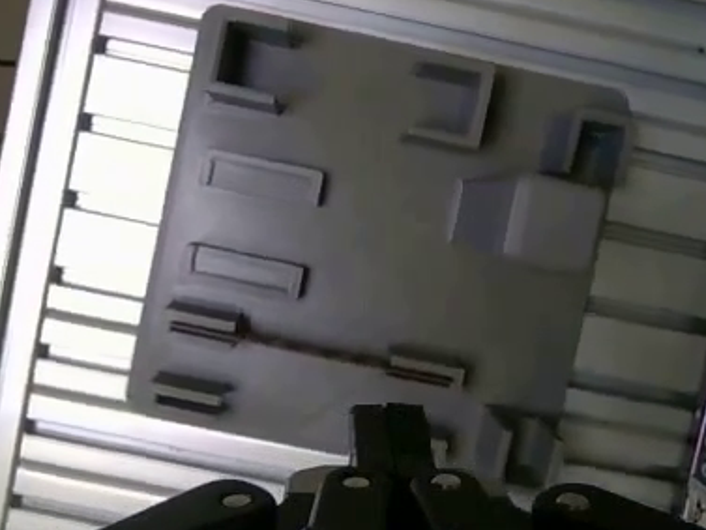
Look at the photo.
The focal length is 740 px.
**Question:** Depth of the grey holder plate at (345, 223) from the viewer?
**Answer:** 36.5cm

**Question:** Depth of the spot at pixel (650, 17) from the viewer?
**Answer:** 37.0cm

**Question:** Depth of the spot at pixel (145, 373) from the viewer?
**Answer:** 36.6cm

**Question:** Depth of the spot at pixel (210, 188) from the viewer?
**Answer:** 35.8cm

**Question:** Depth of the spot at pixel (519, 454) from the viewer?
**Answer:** 36.8cm

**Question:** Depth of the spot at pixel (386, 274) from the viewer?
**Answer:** 36.8cm

